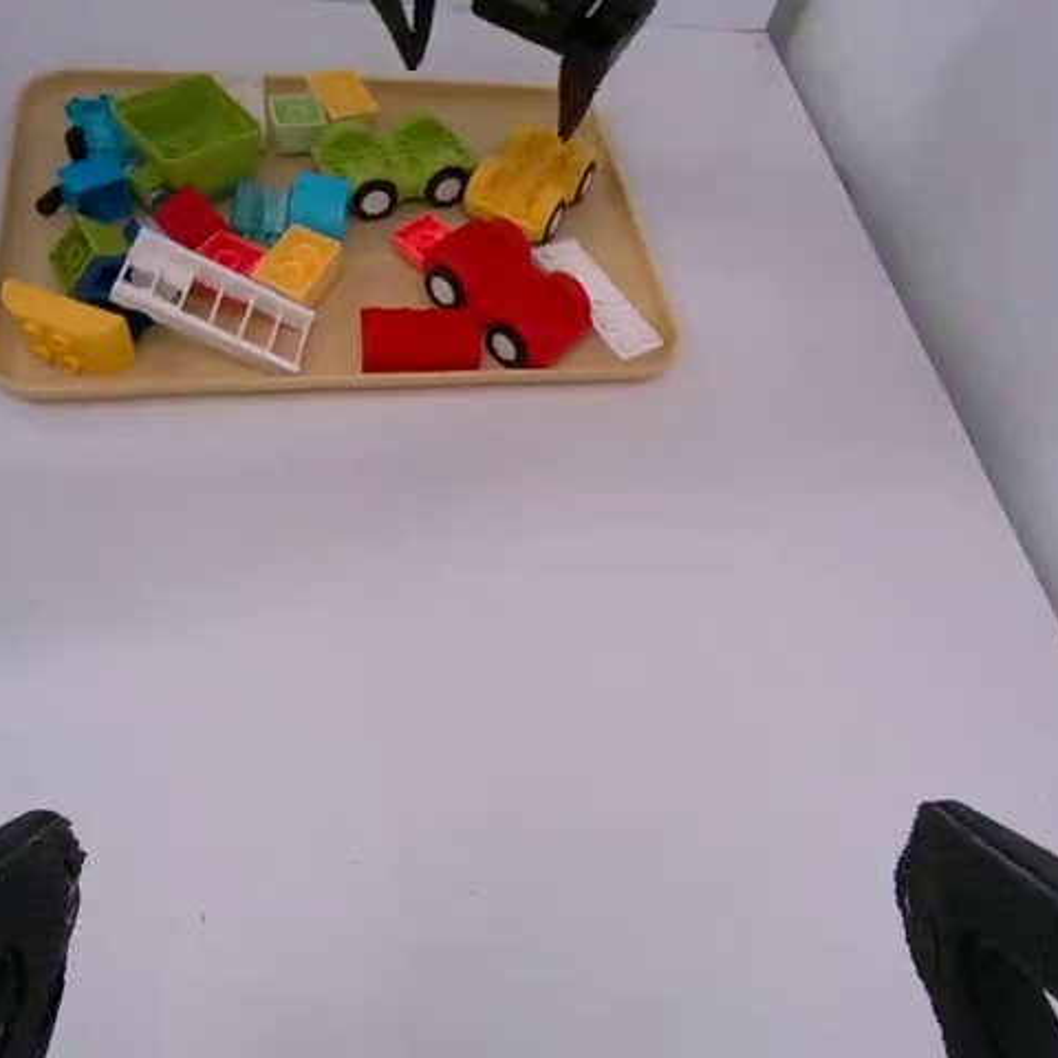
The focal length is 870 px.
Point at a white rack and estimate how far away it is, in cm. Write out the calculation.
Pixel: (210, 300)
Edge pixels: (127, 258), (305, 347)
Size in pixels = √((305 − 127)² + (347 − 258)²) = 199 px
Real size ≈ 9.7 cm
Distance from the camera = focal length × real size ÷ size in pixels = 870 × 9.7 ÷ 199 = 42.4 cm
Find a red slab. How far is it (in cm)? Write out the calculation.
Pixel: (422, 342)
Edge pixels: (362, 340), (481, 340)
Size in pixels = 481 − 362 = 119 px
Real size ≈ 6.4 cm
Distance from the camera = focal length × real size ÷ size in pixels = 870 × 6.4 ÷ 119 = 46.8 cm
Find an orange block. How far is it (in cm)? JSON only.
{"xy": [298, 265], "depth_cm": 47.4}
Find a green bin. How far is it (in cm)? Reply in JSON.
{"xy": [197, 135], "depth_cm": 51.1}
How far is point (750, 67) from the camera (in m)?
0.700
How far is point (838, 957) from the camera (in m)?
0.357
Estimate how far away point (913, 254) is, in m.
0.600
